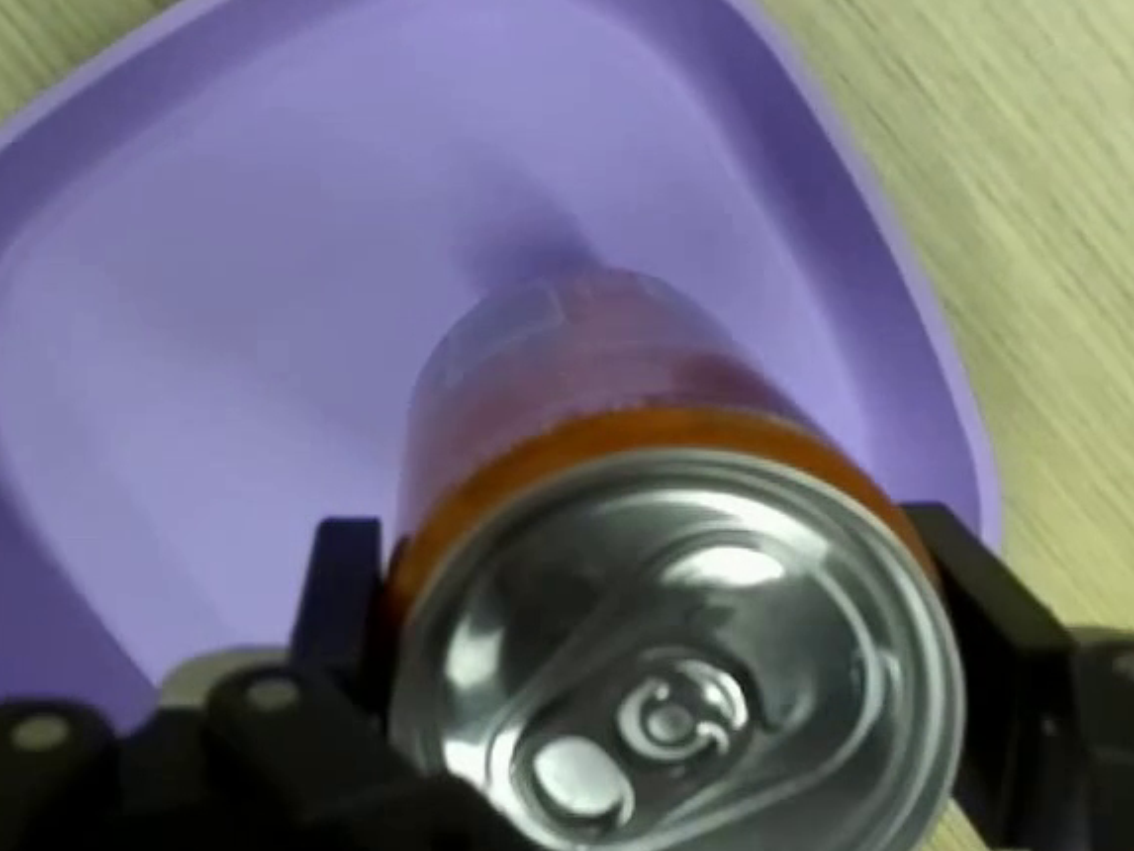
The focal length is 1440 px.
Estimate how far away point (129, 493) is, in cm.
28.6
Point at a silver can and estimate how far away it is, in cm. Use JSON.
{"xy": [681, 656], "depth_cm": 14.1}
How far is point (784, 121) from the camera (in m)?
0.239
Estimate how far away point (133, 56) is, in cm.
23.0
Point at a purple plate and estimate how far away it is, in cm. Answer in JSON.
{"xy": [472, 97], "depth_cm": 25.3}
